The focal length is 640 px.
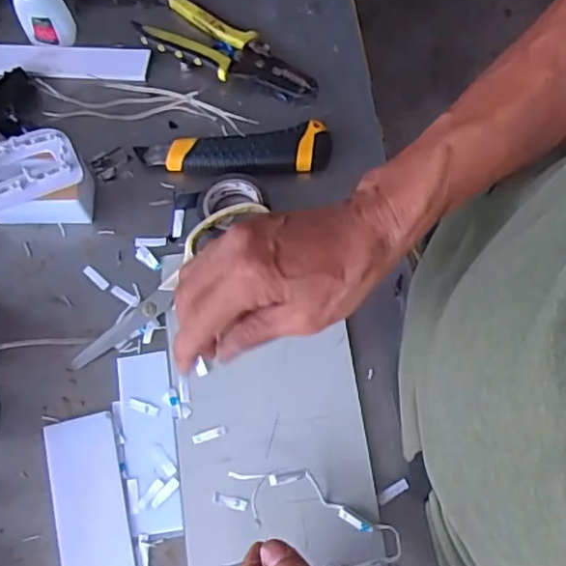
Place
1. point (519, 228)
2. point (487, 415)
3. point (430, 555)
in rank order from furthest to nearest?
1. point (430, 555)
2. point (519, 228)
3. point (487, 415)

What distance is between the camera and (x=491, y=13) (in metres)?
1.549

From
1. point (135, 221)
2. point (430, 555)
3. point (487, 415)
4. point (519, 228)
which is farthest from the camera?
point (135, 221)

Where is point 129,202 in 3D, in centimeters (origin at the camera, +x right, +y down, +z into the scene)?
(-13.0, -6.8, 55.0)

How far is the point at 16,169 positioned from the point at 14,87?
0.103m

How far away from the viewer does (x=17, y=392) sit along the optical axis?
0.497 m

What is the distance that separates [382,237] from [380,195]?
0.088 ft

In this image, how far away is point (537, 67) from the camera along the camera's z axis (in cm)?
34.8

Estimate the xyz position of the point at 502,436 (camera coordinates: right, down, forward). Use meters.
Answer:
(0.096, 0.067, 0.278)

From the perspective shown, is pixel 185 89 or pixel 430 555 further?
pixel 185 89

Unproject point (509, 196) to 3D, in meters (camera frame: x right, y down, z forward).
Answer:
(0.129, -0.049, 0.368)

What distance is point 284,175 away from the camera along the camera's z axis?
55.1 centimetres

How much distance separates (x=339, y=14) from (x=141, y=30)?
0.182 meters

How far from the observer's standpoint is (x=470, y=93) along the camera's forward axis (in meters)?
0.363

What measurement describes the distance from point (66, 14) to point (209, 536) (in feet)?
1.483

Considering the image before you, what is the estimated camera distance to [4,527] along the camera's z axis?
0.465 m

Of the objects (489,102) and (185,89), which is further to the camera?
(185,89)

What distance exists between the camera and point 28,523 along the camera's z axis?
465 millimetres

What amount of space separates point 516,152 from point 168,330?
0.286 metres

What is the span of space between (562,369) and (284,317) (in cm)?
15.9

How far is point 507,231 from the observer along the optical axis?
33.4 cm

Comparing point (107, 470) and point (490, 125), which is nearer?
point (490, 125)

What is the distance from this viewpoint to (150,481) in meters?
0.467
